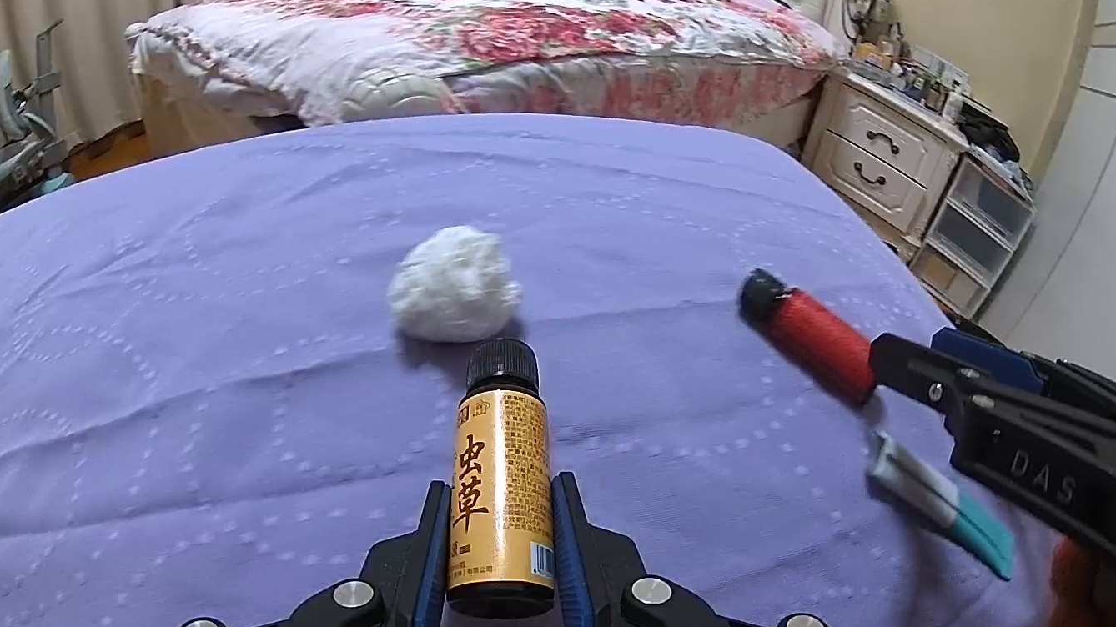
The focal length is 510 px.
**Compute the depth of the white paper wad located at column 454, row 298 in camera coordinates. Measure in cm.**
15.8 cm

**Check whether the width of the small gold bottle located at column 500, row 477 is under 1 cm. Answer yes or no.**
no

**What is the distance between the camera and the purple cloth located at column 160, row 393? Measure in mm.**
158 mm

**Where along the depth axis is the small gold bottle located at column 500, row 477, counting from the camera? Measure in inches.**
4.3 in

